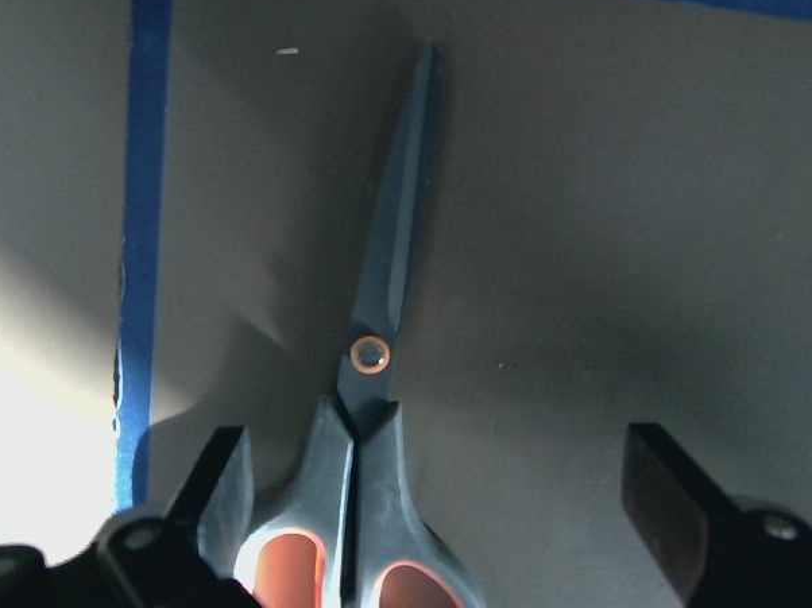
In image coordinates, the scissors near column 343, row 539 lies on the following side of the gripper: left.
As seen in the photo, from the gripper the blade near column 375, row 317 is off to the left.
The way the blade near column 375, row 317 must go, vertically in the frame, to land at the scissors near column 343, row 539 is down.
